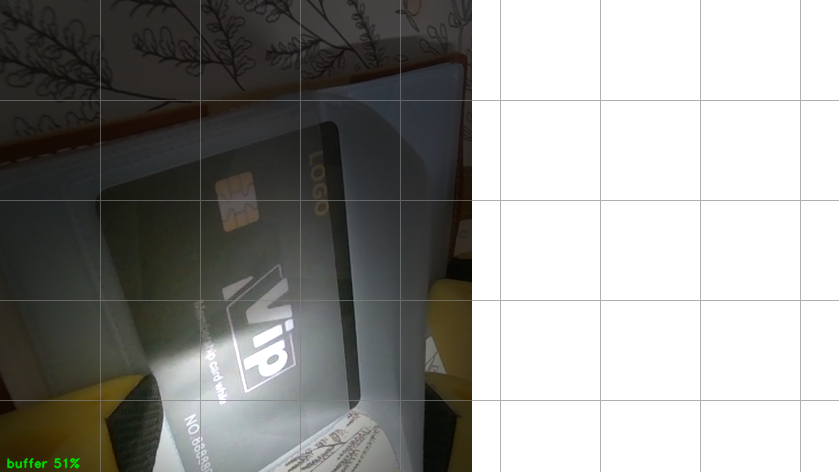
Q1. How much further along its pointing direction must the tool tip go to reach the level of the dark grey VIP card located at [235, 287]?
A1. 1.3 centimetres

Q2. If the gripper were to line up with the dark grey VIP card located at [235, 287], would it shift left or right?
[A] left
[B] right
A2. A

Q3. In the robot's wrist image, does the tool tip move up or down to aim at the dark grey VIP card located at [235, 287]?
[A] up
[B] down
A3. A

